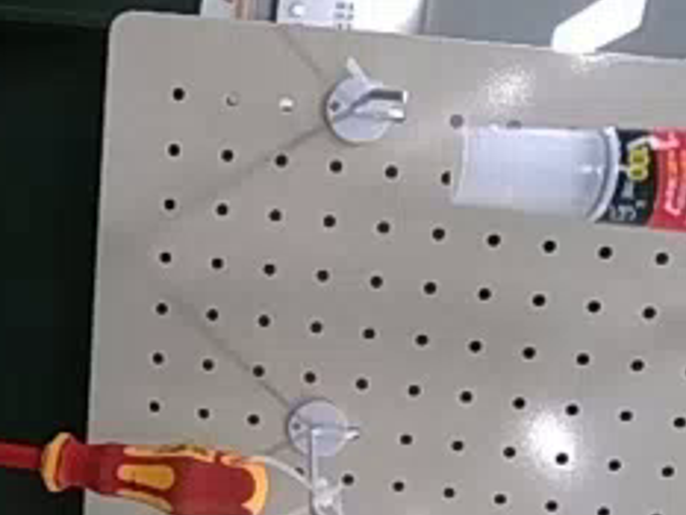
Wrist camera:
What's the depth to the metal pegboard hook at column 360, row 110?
12.8 inches.

